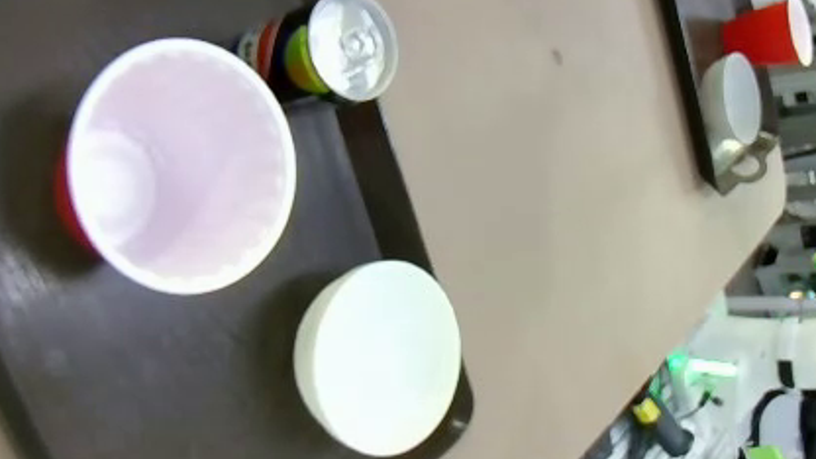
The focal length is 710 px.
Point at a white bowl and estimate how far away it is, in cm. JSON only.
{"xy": [379, 359], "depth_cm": 39.2}
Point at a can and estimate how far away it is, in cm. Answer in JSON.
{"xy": [330, 50], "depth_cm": 32.0}
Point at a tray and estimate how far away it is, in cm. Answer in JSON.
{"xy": [169, 438], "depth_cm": 33.7}
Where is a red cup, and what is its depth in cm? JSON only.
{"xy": [775, 32], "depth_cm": 88.2}
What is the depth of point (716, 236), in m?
0.907
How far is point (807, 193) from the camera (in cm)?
278.5
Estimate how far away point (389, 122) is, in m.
0.479
